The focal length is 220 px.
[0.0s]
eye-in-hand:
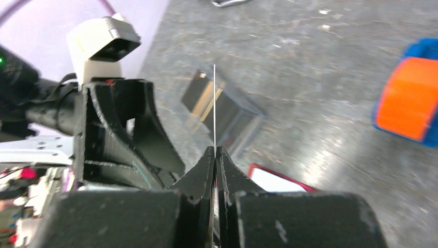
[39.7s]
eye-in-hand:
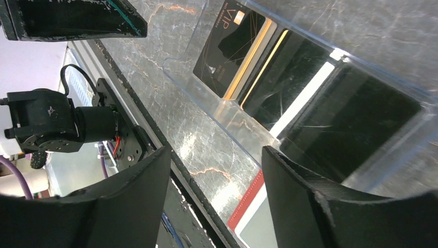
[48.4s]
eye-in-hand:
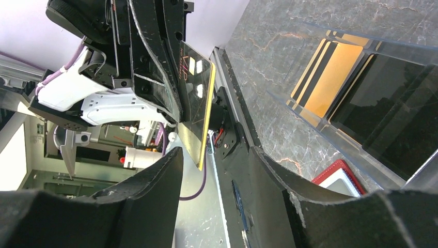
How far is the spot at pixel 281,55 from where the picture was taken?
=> approximately 396 mm
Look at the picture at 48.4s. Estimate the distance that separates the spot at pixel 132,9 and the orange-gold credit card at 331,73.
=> approximately 222 mm
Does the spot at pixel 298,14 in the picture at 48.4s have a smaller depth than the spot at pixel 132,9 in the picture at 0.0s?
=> yes
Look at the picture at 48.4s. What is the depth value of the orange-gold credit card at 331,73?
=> approximately 261 mm
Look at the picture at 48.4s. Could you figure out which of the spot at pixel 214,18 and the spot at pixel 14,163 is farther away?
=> the spot at pixel 14,163
